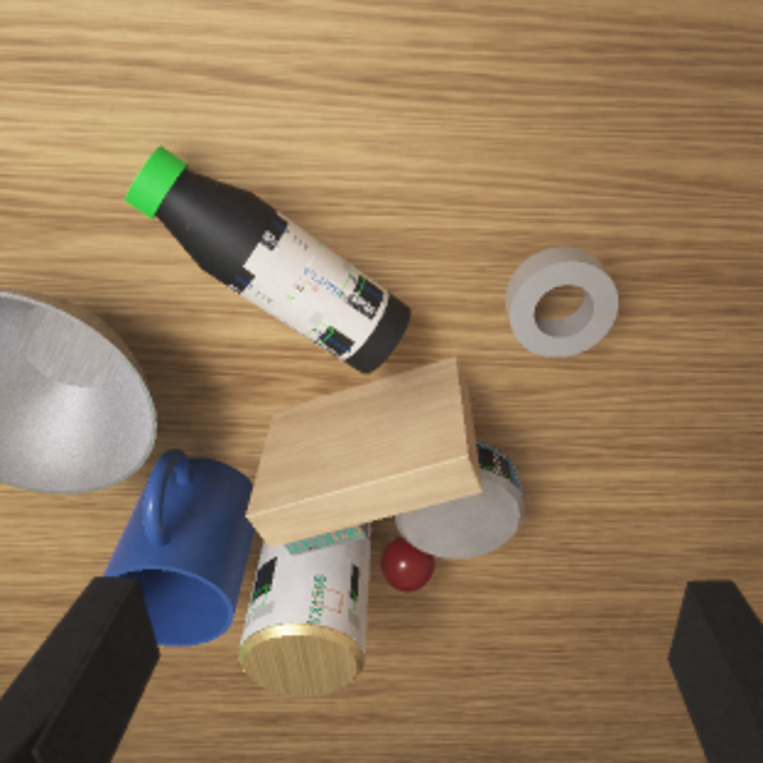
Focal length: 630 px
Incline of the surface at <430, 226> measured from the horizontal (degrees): 0
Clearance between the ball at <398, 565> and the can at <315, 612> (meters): 0.010
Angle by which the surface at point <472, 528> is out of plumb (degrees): 90
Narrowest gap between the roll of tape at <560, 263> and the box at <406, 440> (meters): 0.039
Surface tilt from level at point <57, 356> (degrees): 0
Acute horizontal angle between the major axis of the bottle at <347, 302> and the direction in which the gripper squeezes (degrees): 41
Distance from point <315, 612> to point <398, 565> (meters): 0.090
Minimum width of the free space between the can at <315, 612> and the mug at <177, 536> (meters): 0.007
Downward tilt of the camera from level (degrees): 55
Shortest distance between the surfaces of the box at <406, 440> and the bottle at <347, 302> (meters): 0.025
